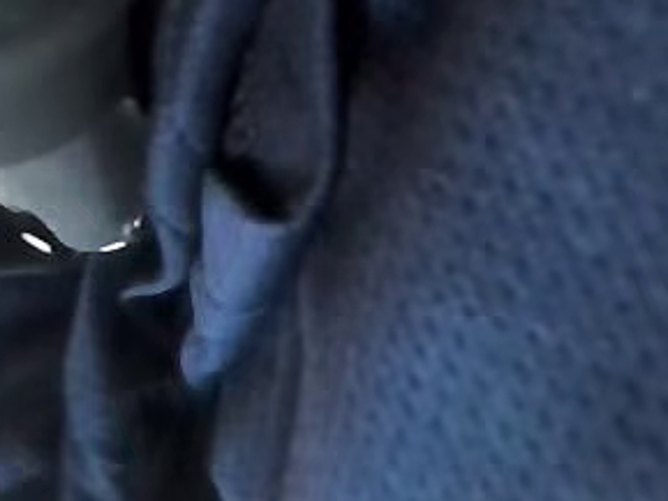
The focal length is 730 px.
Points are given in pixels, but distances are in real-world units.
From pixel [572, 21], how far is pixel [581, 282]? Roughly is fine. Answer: approx. 2 cm
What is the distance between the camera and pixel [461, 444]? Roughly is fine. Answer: approx. 8 cm
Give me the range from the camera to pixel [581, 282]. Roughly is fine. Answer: approx. 7 cm
